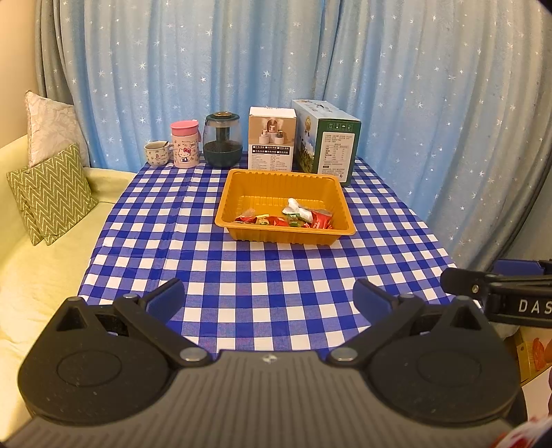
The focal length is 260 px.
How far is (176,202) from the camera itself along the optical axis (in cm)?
61.6

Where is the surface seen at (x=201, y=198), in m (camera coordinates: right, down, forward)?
(-0.172, -0.050, 0.638)

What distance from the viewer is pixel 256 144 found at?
716 millimetres

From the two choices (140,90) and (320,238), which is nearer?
(320,238)

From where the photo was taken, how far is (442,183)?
100.7cm

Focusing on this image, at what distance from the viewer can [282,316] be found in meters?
0.392

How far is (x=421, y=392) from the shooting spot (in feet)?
0.131

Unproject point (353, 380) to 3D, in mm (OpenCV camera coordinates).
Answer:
(20, 38, 49)

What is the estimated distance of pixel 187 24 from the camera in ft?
2.454

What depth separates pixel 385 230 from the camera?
578 mm

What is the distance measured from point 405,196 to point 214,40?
104.1 centimetres

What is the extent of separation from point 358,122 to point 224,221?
431 millimetres

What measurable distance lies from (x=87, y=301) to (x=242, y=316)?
28.7cm

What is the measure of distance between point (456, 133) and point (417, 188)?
320mm

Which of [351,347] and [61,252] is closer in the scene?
[351,347]

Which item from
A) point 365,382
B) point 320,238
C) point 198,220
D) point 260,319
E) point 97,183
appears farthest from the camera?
point 97,183

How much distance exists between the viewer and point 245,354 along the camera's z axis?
60 millimetres
